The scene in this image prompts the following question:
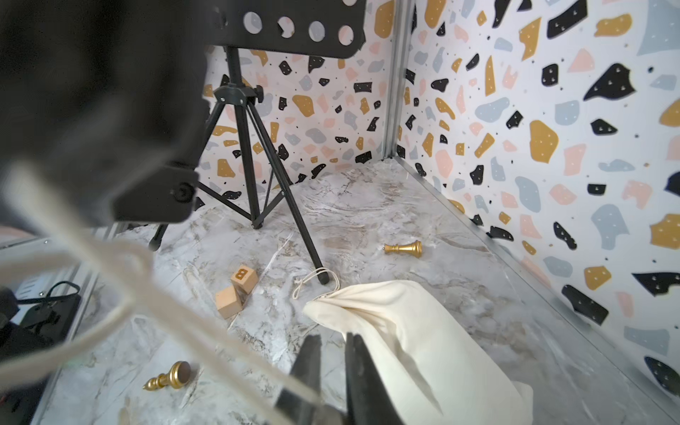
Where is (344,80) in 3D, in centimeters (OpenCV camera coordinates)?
(2.5, -30.1, 58.9)

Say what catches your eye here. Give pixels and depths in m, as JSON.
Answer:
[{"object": "marble floor", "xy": [367, 206], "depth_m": 0.547}, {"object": "cream cloth soil bag", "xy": [404, 330], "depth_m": 0.267}]

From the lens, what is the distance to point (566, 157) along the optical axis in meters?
0.339

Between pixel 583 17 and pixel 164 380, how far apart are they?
2.209ft

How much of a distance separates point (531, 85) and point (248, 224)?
0.553 metres

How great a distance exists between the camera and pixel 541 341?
333 millimetres

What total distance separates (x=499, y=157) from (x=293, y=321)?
44.5 cm

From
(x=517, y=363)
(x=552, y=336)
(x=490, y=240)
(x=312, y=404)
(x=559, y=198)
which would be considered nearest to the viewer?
(x=312, y=404)

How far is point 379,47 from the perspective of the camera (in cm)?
57.2

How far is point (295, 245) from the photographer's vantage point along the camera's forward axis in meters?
0.476

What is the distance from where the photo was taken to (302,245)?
475mm

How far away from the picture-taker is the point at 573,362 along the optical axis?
0.313m

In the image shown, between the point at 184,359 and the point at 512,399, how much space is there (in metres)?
0.403

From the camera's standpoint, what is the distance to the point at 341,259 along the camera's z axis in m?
0.446

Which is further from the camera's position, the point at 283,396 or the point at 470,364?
the point at 470,364

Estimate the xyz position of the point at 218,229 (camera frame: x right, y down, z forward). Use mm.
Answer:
(-254, 37, 519)

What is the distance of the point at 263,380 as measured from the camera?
31.3 cm

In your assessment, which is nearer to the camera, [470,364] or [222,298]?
[470,364]
